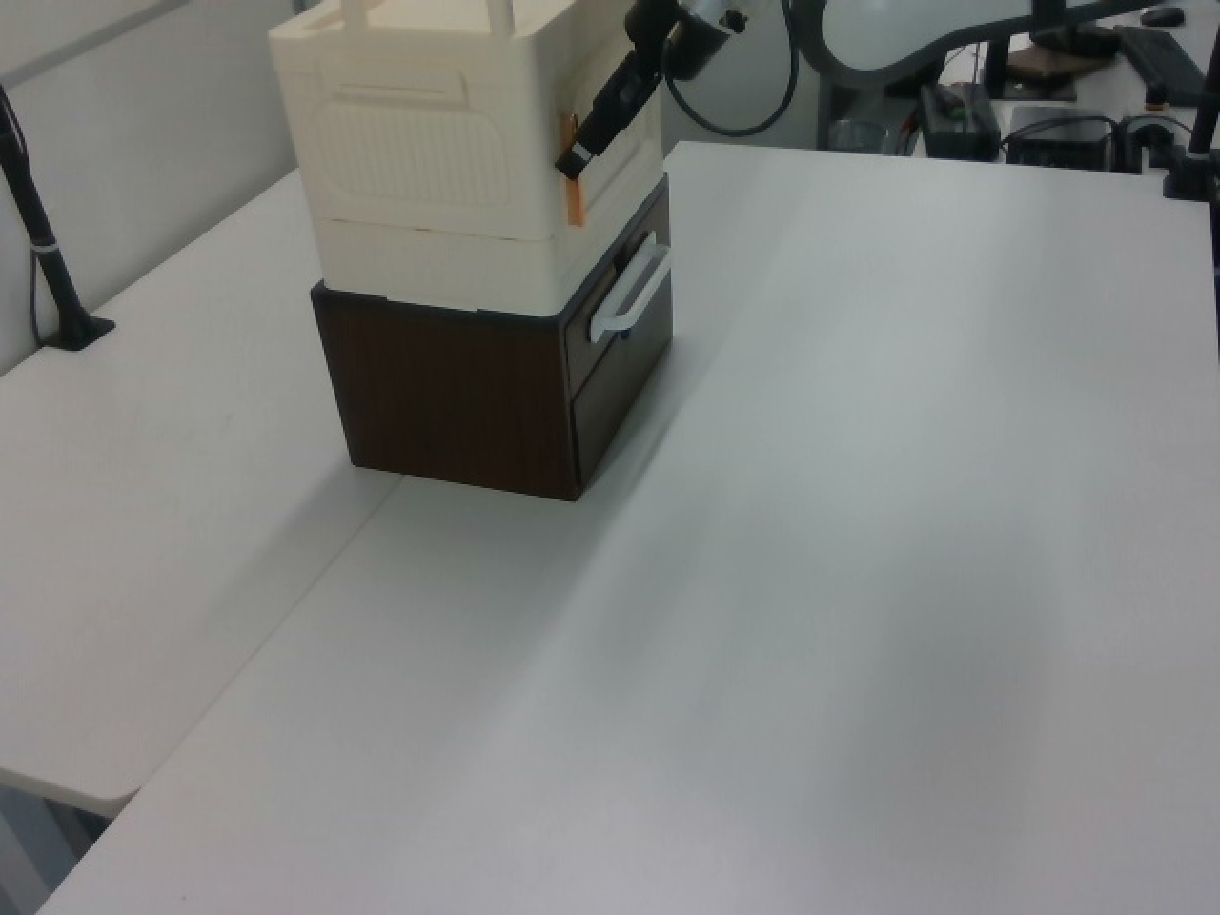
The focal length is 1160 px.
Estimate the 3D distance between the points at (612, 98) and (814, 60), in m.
0.170
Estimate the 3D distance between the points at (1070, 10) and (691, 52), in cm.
27.9
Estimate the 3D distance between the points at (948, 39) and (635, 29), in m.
0.250
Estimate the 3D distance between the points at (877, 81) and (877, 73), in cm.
1.2
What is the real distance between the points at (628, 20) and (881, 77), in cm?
22.5
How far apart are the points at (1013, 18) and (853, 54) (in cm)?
10.5
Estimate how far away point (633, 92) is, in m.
0.914
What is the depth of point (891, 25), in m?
0.766
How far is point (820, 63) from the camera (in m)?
0.807
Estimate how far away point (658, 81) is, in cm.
96.6
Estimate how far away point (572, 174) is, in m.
0.987
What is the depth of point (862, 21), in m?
0.766
